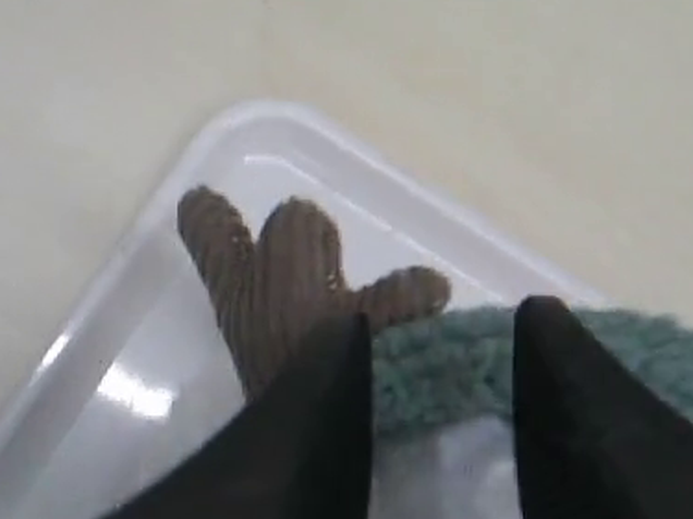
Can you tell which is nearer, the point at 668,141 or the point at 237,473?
the point at 237,473

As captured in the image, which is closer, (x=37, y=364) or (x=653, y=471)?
(x=653, y=471)

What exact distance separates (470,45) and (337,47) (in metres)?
0.054

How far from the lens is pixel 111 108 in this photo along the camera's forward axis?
0.321m

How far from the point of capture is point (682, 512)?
68mm

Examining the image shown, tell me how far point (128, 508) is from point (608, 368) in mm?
49

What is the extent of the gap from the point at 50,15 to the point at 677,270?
25.2 cm

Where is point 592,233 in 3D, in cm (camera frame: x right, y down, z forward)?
(9.5, -1.0, 34.9)

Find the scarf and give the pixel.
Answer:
(686, 385)

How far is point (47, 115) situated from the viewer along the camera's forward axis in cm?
31.7

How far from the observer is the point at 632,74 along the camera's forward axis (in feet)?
1.188

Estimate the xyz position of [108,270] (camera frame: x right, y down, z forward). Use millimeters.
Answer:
(-79, 3, 311)

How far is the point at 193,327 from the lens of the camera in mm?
316

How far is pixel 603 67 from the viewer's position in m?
0.360

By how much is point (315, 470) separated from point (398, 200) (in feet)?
0.839

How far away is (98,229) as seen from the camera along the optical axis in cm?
31.5

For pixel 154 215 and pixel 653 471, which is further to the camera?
pixel 154 215

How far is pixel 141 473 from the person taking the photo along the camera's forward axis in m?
0.307
